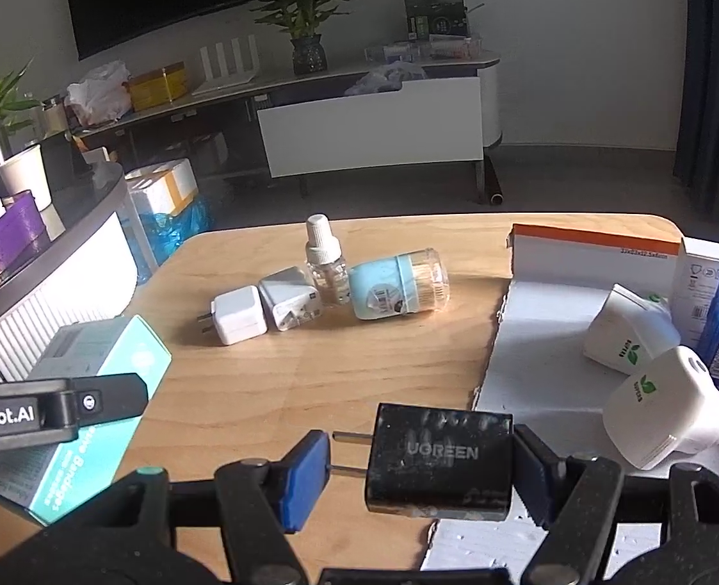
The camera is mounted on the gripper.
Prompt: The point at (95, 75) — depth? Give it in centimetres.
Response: 139 centimetres

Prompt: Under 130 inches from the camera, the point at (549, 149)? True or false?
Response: true

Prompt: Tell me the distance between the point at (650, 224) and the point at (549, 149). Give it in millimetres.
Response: 1243 millimetres

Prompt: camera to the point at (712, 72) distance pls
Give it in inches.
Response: 39 inches

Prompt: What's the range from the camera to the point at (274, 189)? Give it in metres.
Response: 1.74 metres

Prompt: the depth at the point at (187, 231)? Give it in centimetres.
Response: 137 centimetres

